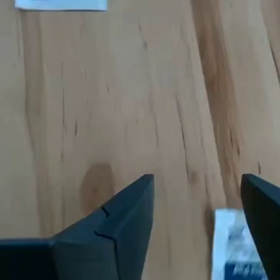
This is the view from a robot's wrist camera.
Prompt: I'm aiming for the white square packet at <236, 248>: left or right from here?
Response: Looks like right.

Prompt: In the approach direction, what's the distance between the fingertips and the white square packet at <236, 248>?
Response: Still 9 mm.

